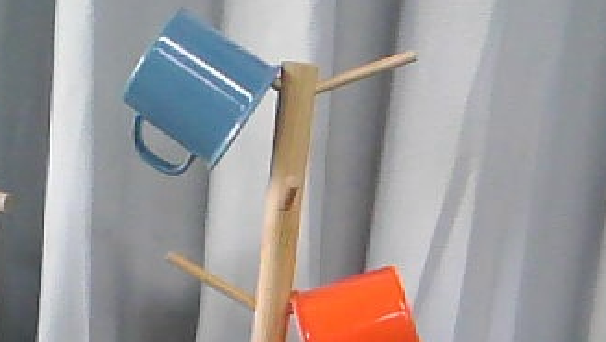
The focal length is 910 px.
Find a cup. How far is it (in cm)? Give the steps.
Pixel: (196, 84)
Opposite edges: (137, 63), (238, 132)
Span in pixels = sqrt((238 - 137)**2 + (132 - 63)**2) = 122 px
Real span ~ 6.7 cm
Depth = focal length * real span / span in pixels = 910 * 6.7 / 122 = 50.0 cm
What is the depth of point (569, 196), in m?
0.701
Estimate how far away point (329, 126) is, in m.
0.709
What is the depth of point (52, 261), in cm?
75.0
